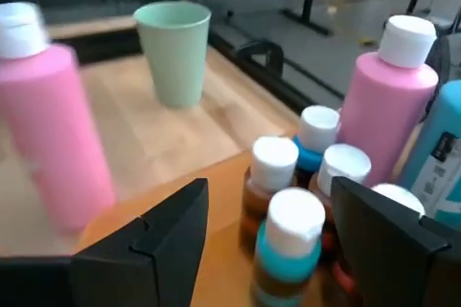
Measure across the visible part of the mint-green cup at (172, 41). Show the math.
Actual size: about 12.6 cm
Endpoints: (172, 1), (172, 107)
Apparent size = 107 - 1 = 106 px
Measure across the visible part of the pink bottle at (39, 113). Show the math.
Actual size: about 4.8 cm
Endpoints: (9, 130), (83, 90)
Apparent size = sqrt((83 - 9)^2 + (130 - 90)^2) = 84 px
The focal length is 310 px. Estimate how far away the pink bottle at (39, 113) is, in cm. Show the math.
Distance from the camera = focal length * actual size / apparent size = 310 * 4.8 / 84 = 17.7 cm
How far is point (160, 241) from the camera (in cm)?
6.3
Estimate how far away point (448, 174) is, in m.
0.18
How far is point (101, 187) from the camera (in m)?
0.24
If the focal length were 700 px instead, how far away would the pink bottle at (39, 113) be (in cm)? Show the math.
Distance from the camera = focal length * actual size / apparent size = 700 * 4.8 / 84 = 40.0 cm
